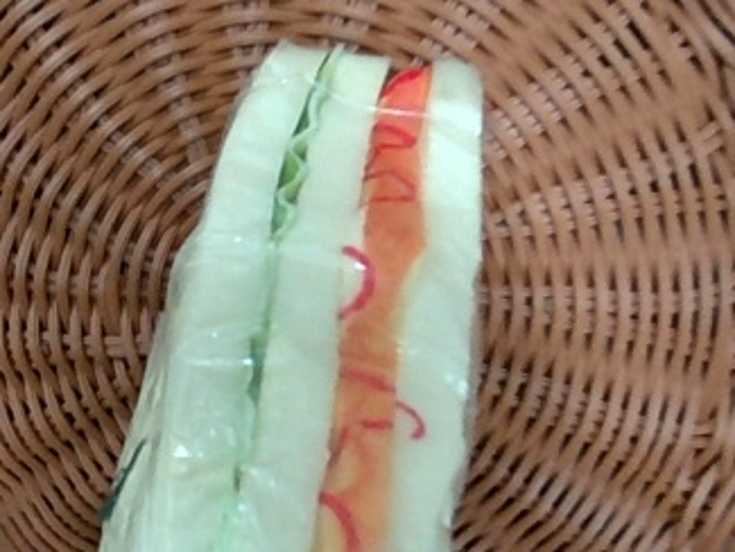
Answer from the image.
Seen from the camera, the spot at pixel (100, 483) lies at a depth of 21.9 centimetres.
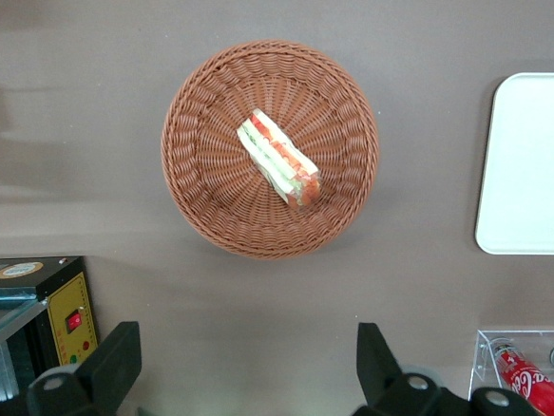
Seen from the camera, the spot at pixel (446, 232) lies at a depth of 56.9 centimetres.
